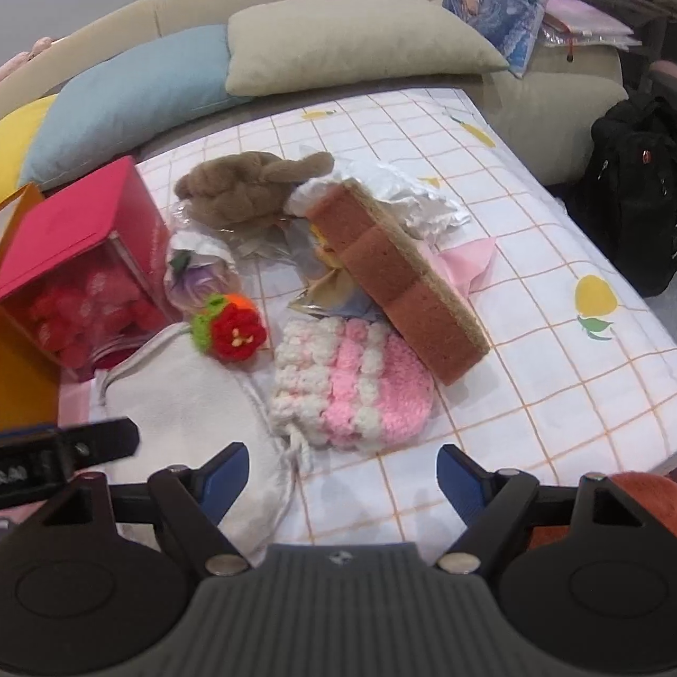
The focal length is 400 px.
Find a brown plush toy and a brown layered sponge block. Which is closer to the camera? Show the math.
Brown plush toy: at (250, 185), depth: about 25.6 cm
Brown layered sponge block: at (398, 281), depth: about 19.0 cm
Depths: 19.0 < 25.6
Answer: brown layered sponge block
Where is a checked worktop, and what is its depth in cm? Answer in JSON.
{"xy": [536, 339], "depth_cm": 25.6}
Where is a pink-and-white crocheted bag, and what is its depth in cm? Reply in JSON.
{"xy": [350, 386], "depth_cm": 22.1}
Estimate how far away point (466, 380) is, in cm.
25.0
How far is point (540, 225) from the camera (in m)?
0.309
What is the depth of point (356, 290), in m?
0.258
